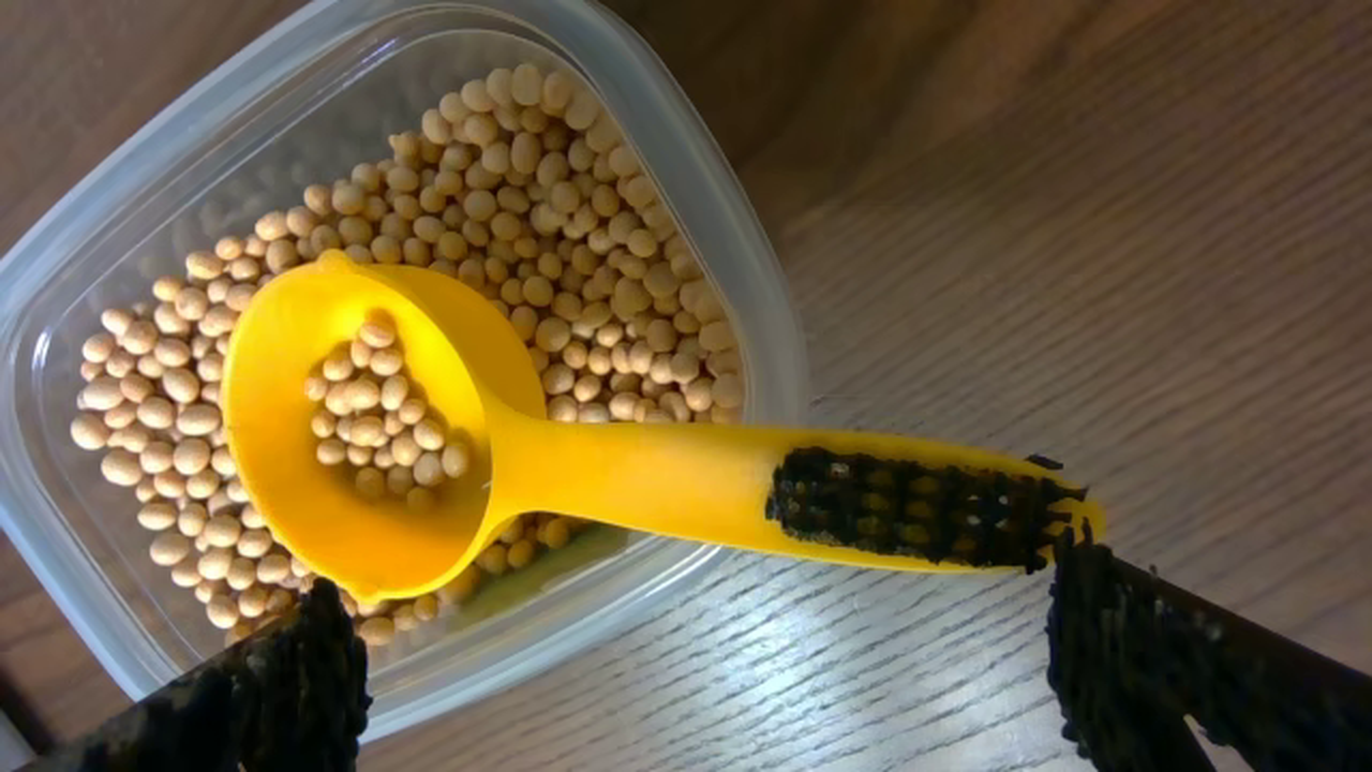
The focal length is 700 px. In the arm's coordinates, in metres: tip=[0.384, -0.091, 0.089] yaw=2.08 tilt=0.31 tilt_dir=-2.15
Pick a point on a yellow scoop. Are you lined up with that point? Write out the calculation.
Yellow scoop: pixel (659, 479)
Where the gripper would land: (705, 550)
Gap right in the picture ~ -0.007 m
Gap up in the picture ~ 0.014 m
Picture right, in the arm's axes = (cos(yaw), sin(yaw)) = (cos(2.08), sin(2.08)) = (-0.487, 0.873)
Picture up, in the arm's axes = (-sin(yaw), cos(yaw)) = (-0.873, -0.487)
Move = gap right * picture right + gap up * picture up = -0.007 * (-0.487, 0.873) + 0.014 * (-0.873, -0.487) = (-0.009, -0.013) m
Goal = tip + move = (0.384, -0.091) + (-0.009, -0.013) = (0.375, -0.104) m
Distance to move = sqrt((-0.009)**2 + (-0.013)**2) = 0.016 m
Lined up (within 0.02 m)? 0.016 < 0.02, so yes
